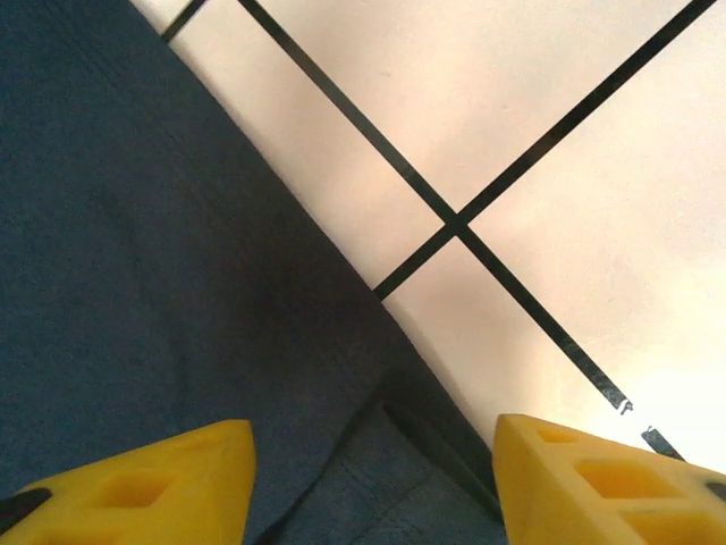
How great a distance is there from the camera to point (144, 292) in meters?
0.136

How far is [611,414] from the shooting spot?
4.46 inches

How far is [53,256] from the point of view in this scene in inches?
5.61

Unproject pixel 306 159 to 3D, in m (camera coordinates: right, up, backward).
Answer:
(-0.016, 0.033, -0.127)

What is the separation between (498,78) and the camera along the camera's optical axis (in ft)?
0.381

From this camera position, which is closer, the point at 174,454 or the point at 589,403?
the point at 174,454

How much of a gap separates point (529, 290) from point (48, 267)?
14.7cm

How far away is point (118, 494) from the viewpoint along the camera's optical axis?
0.230 feet

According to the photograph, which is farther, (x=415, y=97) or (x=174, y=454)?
(x=415, y=97)

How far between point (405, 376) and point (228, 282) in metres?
0.057

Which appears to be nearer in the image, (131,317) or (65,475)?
(65,475)

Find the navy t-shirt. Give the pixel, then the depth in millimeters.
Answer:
(137, 227), 136 millimeters

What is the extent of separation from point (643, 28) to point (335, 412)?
126 millimetres

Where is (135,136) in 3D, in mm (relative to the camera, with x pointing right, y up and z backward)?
(-69, 43, -136)

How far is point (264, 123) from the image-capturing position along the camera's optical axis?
12.9 cm

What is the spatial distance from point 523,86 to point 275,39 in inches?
2.77

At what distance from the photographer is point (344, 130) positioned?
124 millimetres

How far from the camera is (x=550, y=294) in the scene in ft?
0.379
